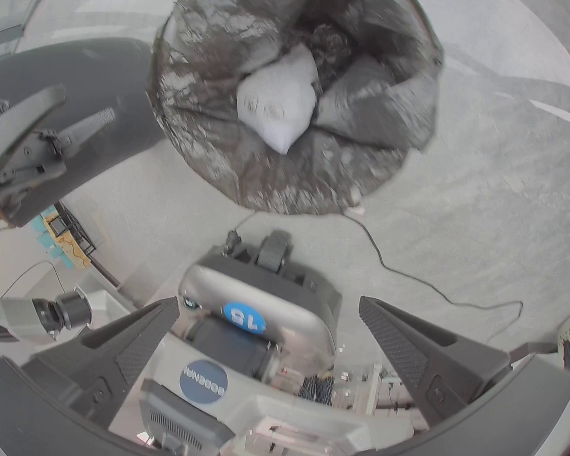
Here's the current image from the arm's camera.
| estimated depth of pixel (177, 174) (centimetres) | 54.1 |
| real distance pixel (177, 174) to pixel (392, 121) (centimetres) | 61.3 |
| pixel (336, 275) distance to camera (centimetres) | 59.5 |
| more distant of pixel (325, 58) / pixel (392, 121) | pixel (325, 58) |
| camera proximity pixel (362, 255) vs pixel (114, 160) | pixel (114, 160) |
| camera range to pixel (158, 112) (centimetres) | 14.8 |
